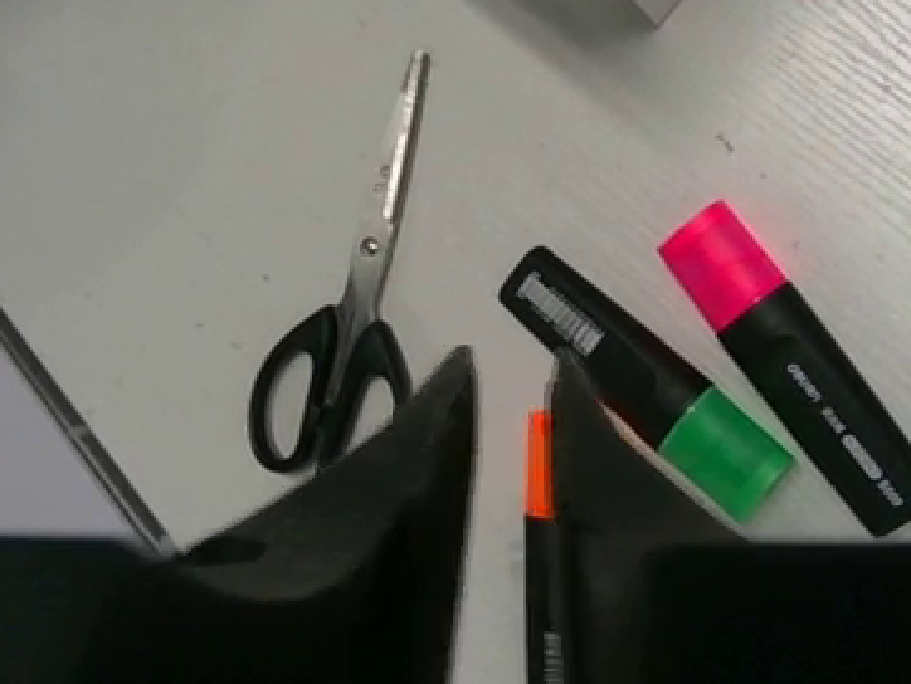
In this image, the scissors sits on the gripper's left.
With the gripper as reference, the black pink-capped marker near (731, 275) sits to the right.
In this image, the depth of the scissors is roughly 35.0 cm.
